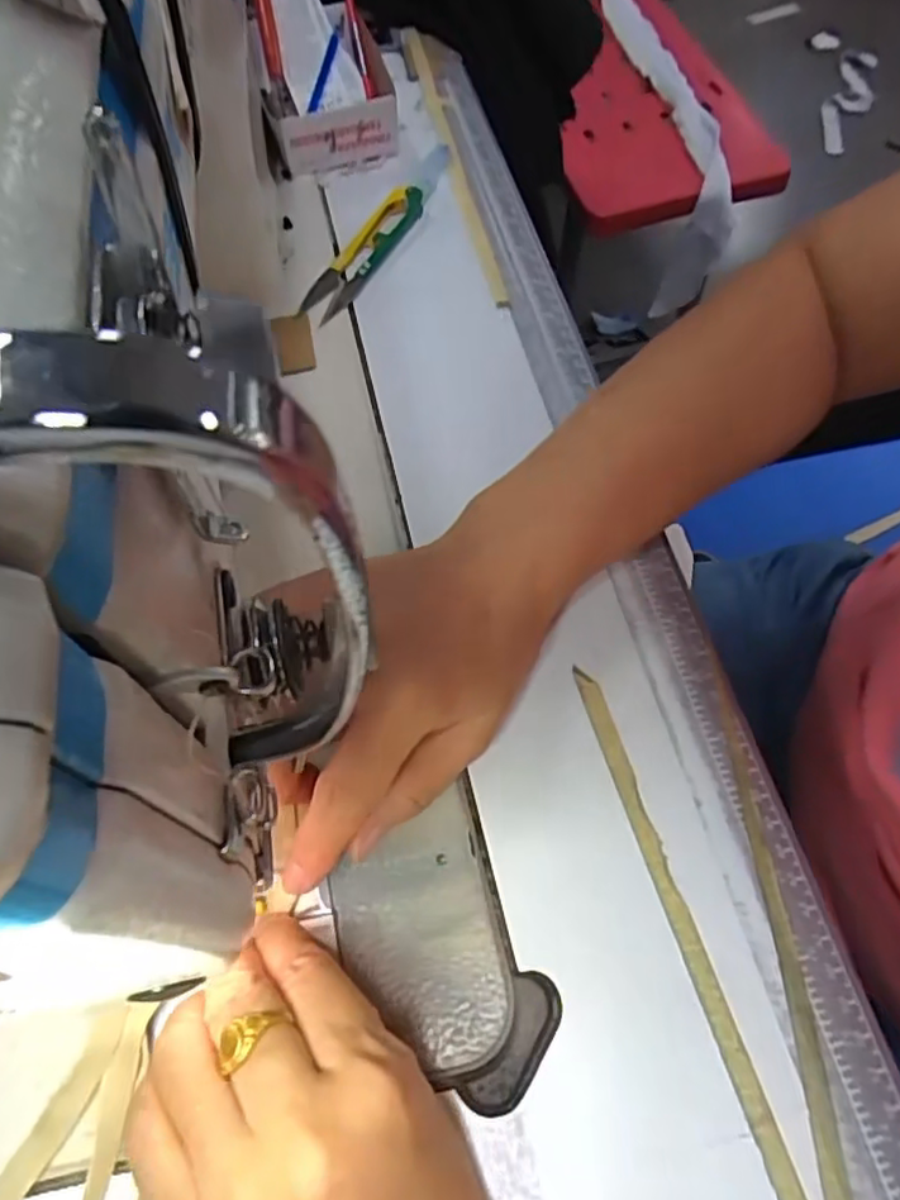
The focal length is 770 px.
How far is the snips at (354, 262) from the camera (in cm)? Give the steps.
Opposite edges: (410, 185), (304, 315)
Actual size ≈ 8.8 cm
Apparent size = sqrt((410 - 304)^2 + (315 - 185)^2) = 168 px
Depth = focal length * actual size / apparent size = 770 * 8.8 / 168 = 40.3 cm
